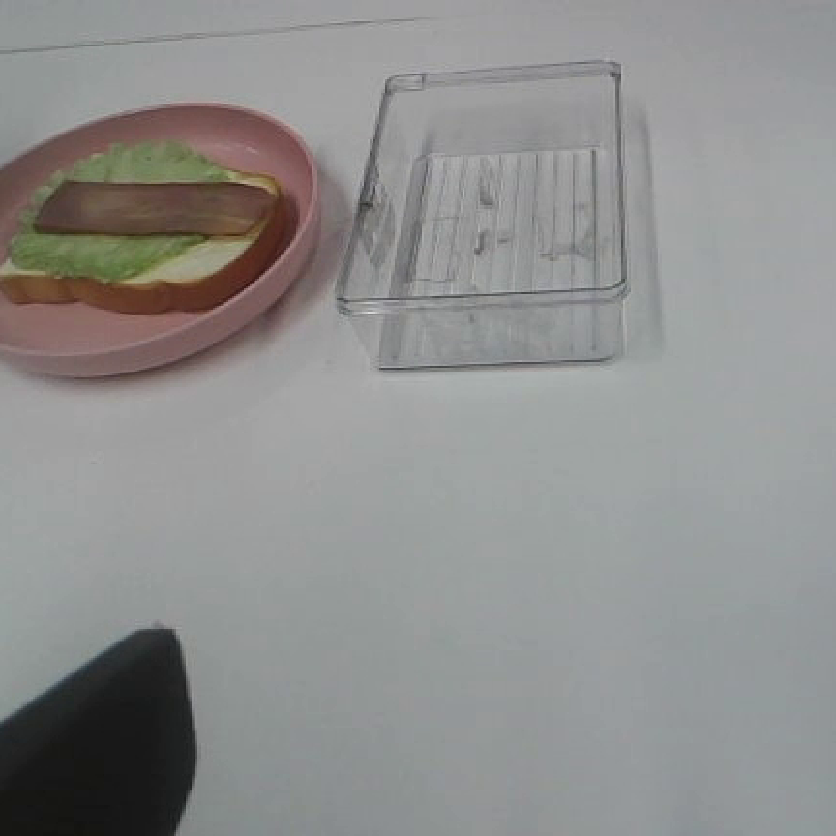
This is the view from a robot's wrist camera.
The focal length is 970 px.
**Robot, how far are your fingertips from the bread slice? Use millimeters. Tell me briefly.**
About 417 mm straight-line.

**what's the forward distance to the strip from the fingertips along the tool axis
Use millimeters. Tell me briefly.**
419 mm from the fingertips.

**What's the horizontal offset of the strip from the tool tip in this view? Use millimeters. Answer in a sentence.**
That's 155 mm to the left.

